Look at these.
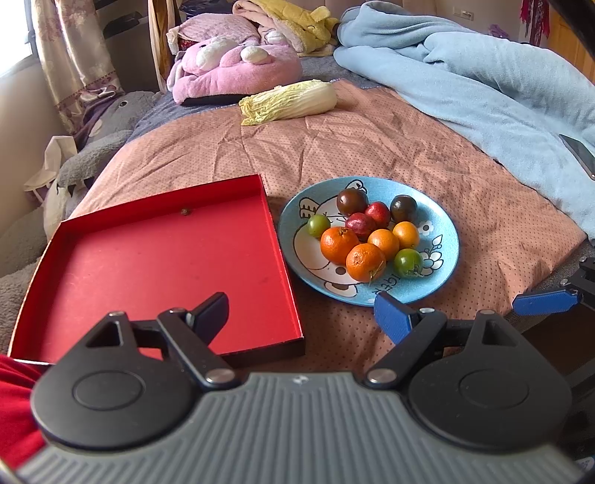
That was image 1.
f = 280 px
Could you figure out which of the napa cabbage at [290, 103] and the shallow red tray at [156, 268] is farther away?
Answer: napa cabbage
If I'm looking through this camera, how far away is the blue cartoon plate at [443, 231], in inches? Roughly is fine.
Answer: 12
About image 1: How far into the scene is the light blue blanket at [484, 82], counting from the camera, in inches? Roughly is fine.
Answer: 19
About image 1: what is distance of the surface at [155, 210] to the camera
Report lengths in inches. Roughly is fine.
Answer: 14
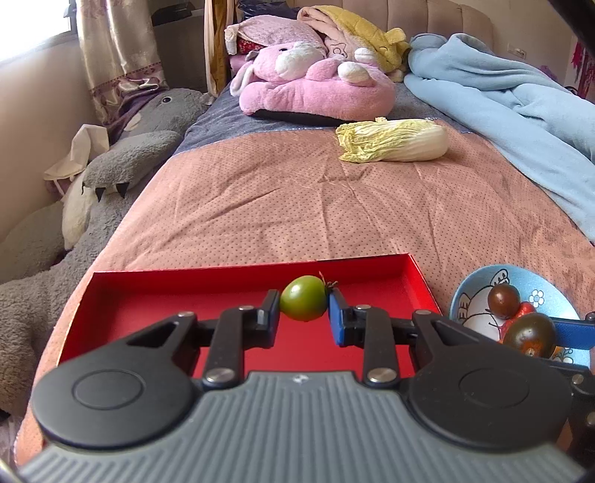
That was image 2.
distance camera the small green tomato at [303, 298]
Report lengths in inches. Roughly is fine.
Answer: 6
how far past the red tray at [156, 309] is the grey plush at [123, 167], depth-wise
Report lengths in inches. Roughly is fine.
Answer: 16
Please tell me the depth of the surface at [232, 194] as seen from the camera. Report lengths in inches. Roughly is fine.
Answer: 15
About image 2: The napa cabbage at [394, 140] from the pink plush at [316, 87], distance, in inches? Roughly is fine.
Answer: 8
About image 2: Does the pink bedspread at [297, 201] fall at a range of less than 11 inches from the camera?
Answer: no
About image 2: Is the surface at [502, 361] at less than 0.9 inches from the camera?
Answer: no
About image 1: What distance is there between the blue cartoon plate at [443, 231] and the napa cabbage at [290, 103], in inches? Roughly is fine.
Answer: 16
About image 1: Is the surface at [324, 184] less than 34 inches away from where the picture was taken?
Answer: yes
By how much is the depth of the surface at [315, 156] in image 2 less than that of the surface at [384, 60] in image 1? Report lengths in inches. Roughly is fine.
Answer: 5
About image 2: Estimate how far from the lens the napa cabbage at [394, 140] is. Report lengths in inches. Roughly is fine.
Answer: 17
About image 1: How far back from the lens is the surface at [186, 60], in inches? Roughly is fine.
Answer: 25
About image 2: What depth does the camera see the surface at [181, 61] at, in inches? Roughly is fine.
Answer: 48
